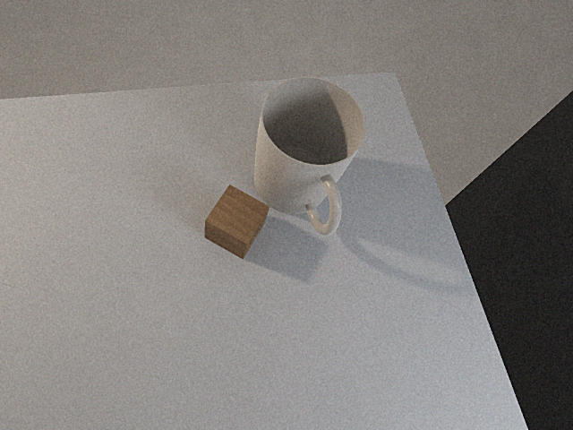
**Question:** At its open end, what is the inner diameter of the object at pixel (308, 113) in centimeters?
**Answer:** 8.8

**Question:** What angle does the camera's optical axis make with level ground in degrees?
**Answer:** 64

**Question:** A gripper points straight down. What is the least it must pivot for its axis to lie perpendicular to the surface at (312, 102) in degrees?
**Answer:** 88

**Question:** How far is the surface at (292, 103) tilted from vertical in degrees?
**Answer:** 2

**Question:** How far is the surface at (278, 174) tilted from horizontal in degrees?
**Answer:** 88

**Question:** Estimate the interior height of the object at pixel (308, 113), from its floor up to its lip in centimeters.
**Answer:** 10.5

